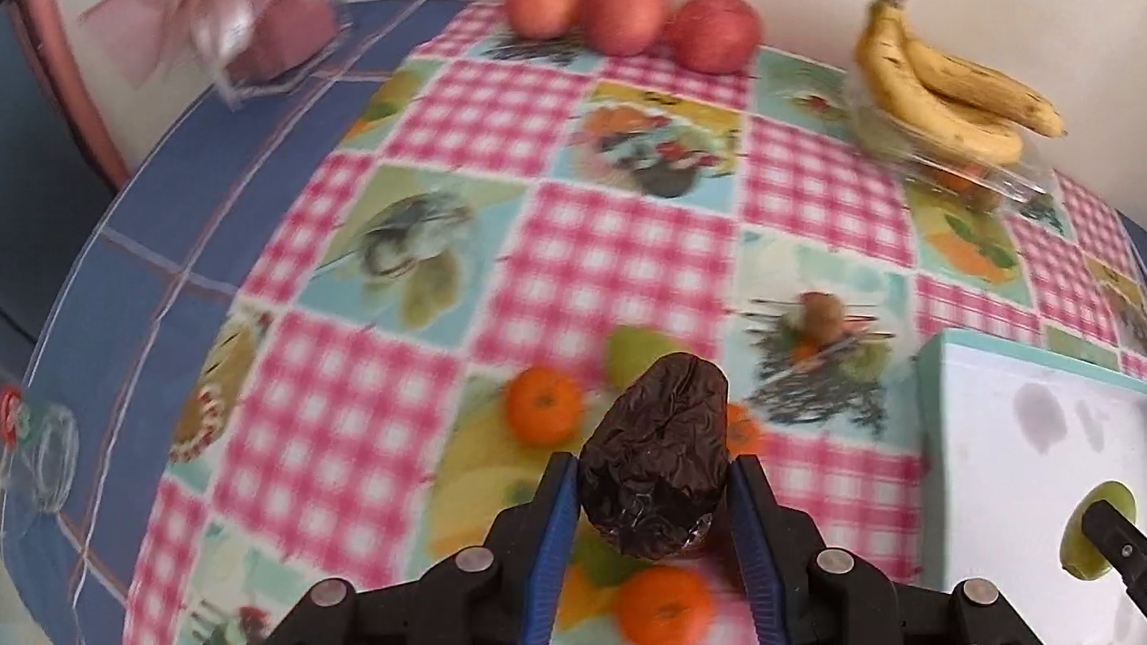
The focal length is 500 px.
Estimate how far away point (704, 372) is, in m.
0.132
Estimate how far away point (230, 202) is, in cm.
26.1
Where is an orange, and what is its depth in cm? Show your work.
Position in the image: (545, 405)
Edges: (545, 363), (545, 451)
Apparent span = 451 - 363 = 88 px
Physical span: about 3.7 cm
Depth = focal length * physical span / apparent span = 500 * 3.7 / 88 = 21.0 cm
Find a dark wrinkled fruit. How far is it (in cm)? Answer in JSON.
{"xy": [654, 454], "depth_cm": 11.4}
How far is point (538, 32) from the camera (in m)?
0.357
